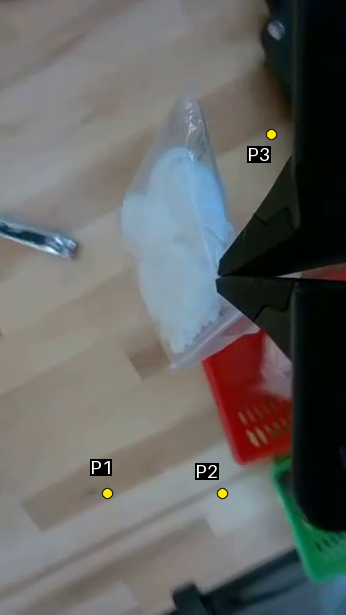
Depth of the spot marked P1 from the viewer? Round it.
28 centimetres
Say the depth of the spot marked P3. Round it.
24 centimetres
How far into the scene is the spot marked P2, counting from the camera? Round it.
29 centimetres
